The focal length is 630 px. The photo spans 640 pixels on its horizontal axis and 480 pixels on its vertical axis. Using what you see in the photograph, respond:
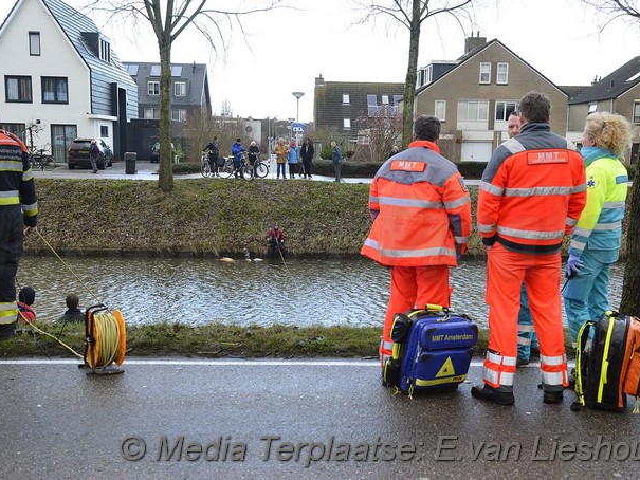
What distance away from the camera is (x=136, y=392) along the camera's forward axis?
480cm

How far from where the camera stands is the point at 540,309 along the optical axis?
4.78 metres

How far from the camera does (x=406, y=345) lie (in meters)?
4.77

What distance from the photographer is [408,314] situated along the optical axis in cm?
485

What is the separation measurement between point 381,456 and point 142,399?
6.18ft

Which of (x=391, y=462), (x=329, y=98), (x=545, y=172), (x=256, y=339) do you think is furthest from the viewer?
(x=329, y=98)

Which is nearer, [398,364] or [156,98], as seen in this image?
[398,364]

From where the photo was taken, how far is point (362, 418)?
4394 millimetres

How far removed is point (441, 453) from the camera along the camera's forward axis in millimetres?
3919

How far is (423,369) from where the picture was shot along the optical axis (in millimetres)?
4687

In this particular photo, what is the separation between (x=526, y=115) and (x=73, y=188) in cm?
1890

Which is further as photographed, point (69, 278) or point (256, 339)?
point (69, 278)

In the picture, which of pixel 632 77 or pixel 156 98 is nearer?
pixel 632 77

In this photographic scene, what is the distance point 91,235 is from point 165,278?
5498 millimetres

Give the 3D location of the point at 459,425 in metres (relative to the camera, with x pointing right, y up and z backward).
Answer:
(0.95, -1.27, -4.32)

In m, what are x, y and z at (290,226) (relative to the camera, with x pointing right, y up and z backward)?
(-0.93, 0.41, -19.77)

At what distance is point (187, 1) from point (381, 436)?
1844 centimetres

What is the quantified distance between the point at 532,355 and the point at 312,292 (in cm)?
762

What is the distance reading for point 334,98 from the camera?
6094cm

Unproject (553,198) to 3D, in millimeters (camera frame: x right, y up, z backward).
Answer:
(1744, 312, -4709)

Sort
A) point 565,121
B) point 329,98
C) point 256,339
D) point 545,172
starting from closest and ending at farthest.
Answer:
point 545,172 → point 256,339 → point 565,121 → point 329,98

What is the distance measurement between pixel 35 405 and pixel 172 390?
966 millimetres

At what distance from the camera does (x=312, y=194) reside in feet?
70.6
